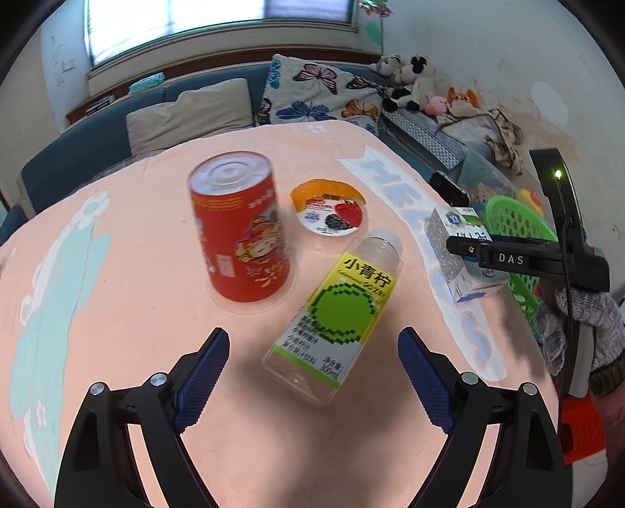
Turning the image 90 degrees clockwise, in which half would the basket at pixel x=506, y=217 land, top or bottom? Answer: bottom
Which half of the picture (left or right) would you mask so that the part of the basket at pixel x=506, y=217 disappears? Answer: right
